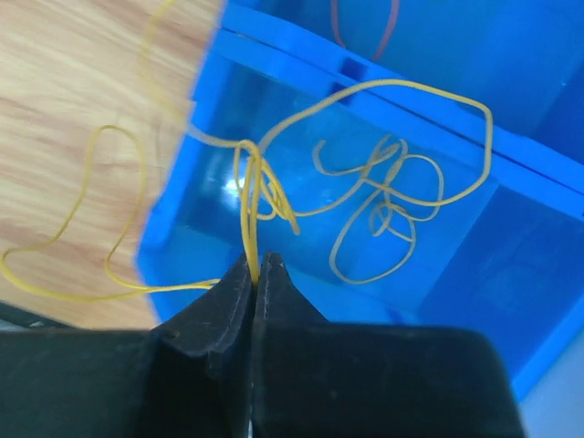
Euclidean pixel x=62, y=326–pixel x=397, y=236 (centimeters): 29.3
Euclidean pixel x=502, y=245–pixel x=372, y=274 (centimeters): 9.6
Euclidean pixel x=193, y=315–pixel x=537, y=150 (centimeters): 16.9
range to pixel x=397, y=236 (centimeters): 31.3
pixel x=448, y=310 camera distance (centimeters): 30.1
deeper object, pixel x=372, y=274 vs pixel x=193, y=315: pixel x=372, y=274
